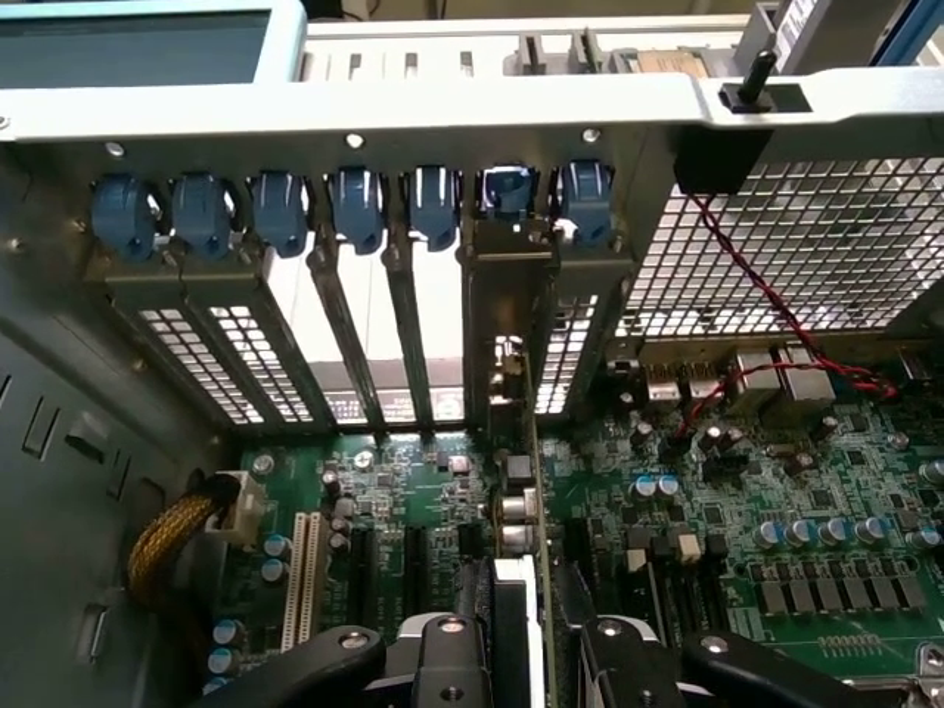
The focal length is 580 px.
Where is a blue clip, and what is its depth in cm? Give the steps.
Position in the image: (123, 220)
Edge pixels: (124, 176), (124, 258)
Span in the image = 258 - 176 = 82 px
Physical span: about 2.1 cm
Depth = focal length * physical span / span in the image = 580 * 2.1 / 82 = 14.9 cm
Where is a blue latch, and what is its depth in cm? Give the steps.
Position in the image: (584, 199)
Edge pixels: (585, 161), (585, 245)
Span in the image = 245 - 161 = 84 px
Physical span: about 2.2 cm
Depth = focal length * physical span / span in the image = 580 * 2.2 / 84 = 15.2 cm
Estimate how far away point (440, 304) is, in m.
0.299
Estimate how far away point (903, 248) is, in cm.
19.0
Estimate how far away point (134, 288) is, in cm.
15.7
